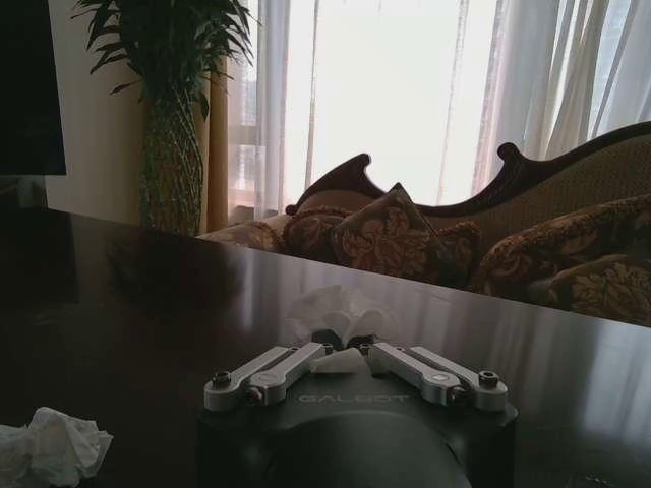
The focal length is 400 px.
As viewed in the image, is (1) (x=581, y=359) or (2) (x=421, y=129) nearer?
(1) (x=581, y=359)

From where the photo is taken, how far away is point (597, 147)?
1.29 metres

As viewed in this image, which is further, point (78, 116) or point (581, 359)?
point (78, 116)

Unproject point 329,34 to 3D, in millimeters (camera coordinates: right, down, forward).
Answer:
(51, -1169, 2159)

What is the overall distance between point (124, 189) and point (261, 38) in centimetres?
129.2

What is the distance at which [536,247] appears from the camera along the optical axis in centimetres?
118.6

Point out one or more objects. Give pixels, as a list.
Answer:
- tissue [332,306]
- tabletop [153,286]

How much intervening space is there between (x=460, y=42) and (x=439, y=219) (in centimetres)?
101.7

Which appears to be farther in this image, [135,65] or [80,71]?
[80,71]

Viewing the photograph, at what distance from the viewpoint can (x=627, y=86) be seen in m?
1.69

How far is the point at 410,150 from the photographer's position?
6.922 feet

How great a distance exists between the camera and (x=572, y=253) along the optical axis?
113.5 centimetres

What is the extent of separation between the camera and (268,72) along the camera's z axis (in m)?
2.35

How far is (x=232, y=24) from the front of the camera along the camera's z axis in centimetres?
171.5

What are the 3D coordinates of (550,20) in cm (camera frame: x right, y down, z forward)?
(102.3, -100.5, 173.8)

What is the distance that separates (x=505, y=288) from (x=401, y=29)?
148.1 centimetres

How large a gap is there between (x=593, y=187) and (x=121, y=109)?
252.2 cm

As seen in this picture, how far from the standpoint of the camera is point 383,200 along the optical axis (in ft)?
4.50
